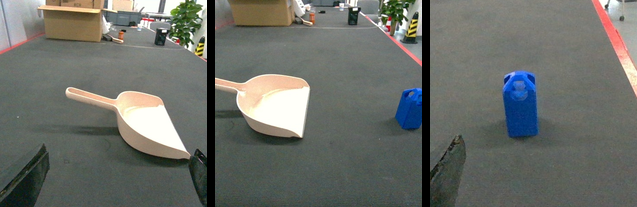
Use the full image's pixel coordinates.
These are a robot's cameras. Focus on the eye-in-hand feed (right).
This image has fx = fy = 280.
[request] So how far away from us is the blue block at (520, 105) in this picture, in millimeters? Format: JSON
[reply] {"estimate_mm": 385}
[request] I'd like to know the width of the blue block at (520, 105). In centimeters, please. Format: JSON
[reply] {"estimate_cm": 5}
